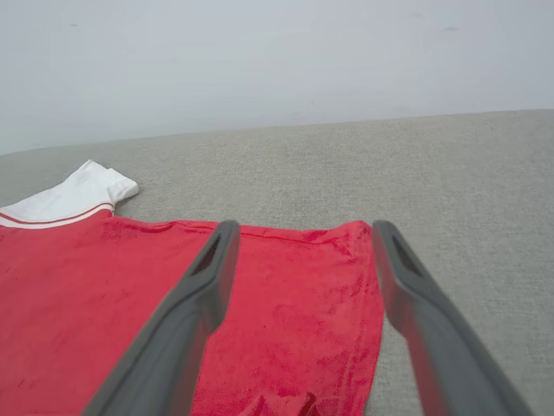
**Question:** Find the real distance, not the image one, between the surface at [534, 22] and the surface at [224, 78]. (in cm)
**Answer:** Roughly 50.7 centimeters

**Question:** Tell me which of the surface at [534, 22] and the surface at [136, 30] sits nearer to the lens.
**Answer:** The surface at [534, 22]

**Question:** Please tell me whether the surface at [154, 74] or the surface at [478, 132] is farther from the camera.
**Answer:** The surface at [154, 74]

**Question:** How far back from the lens is the surface at [287, 123]? (in cm)
**Answer:** Roughly 65.5 centimeters

**Question:** Please report the distance between the lens and the surface at [156, 341]. (in cm)
**Answer:** Roughly 6.7 centimeters

